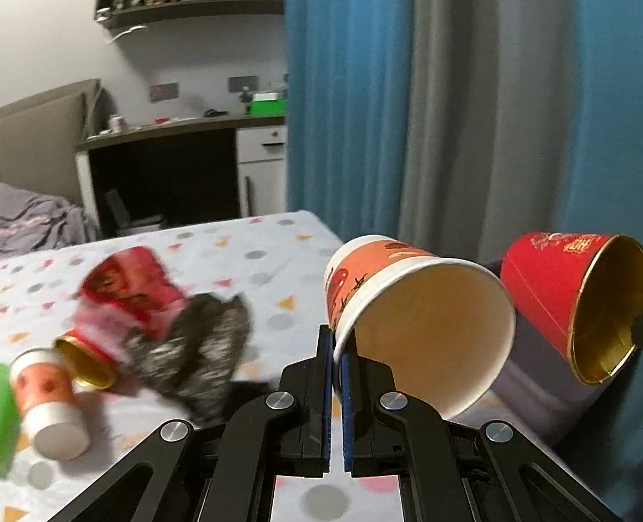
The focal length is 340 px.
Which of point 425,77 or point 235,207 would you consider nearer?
point 425,77

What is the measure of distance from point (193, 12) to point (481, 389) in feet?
6.569

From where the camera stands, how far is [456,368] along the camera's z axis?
136 millimetres

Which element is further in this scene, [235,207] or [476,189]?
[235,207]

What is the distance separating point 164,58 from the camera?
4.948 feet

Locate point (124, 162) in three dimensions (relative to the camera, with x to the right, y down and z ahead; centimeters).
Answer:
(-97.7, -47.7, 141.6)

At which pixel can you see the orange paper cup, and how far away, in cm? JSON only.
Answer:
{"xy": [419, 322], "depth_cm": 15.3}

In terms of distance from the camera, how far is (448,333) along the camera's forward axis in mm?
143

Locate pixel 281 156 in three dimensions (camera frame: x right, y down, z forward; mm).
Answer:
(-176, -454, 1426)

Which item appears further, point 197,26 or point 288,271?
point 197,26

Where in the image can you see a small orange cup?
(50, 402)

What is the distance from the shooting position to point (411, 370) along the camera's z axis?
5.75 inches

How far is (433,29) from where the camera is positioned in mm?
408

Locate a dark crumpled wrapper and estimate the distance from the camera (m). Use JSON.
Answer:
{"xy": [202, 349], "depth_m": 0.220}

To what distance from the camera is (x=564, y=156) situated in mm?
372

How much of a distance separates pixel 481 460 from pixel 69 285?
58.3 centimetres

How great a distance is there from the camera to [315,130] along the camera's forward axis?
105.0 cm

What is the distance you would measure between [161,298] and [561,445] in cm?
42.0

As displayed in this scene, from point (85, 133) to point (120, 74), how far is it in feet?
1.374

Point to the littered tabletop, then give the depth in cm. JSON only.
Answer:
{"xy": [308, 505], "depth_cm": 19.1}

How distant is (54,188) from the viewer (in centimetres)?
128.4

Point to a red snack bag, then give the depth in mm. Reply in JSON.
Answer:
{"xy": [133, 288], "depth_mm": 289}
